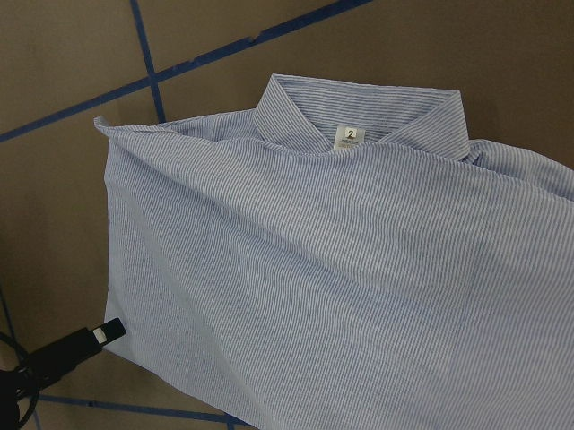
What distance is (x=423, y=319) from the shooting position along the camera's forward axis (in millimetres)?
340

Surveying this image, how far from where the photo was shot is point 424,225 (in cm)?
32.0

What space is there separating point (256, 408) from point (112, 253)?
0.23 m

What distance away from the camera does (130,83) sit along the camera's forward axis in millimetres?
451

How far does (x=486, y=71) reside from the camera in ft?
1.01

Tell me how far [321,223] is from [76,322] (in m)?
0.40

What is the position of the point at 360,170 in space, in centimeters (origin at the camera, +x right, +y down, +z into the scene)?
(6.0, -3.6, 34.5)

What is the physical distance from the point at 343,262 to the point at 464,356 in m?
0.12

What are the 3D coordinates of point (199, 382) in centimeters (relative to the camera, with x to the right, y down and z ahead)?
(-9.6, 18.3, 45.1)

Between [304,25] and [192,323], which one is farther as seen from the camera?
[192,323]

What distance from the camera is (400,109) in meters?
0.34

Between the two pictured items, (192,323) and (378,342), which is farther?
(192,323)

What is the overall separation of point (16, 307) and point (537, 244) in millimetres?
683

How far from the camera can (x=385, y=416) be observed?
366 millimetres

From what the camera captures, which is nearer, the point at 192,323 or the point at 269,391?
the point at 269,391

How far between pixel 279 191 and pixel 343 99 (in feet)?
0.32

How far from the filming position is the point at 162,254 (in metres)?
0.45

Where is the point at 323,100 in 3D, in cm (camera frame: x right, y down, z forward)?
(3.1, -9.9, 36.3)

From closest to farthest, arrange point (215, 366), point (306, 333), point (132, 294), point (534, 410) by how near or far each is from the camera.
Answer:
point (534, 410)
point (306, 333)
point (215, 366)
point (132, 294)

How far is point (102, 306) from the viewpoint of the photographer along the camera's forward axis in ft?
1.76

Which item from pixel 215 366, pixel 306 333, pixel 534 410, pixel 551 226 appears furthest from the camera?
pixel 215 366

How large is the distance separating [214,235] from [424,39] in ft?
0.85

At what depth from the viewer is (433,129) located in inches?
12.58
